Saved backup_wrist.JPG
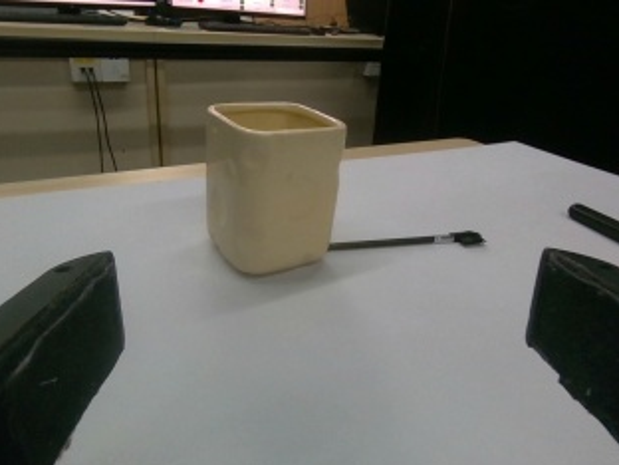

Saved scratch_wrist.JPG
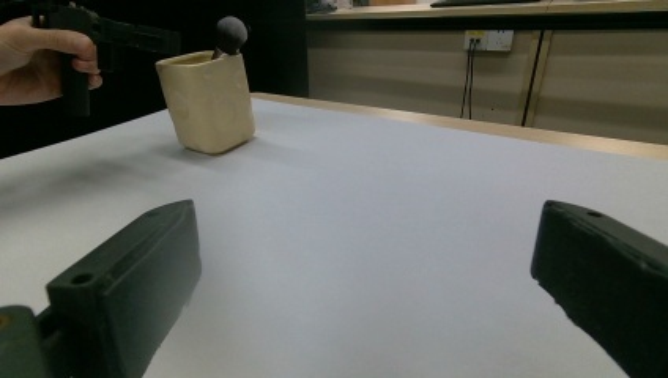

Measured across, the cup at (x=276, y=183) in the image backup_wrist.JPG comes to 97 mm.
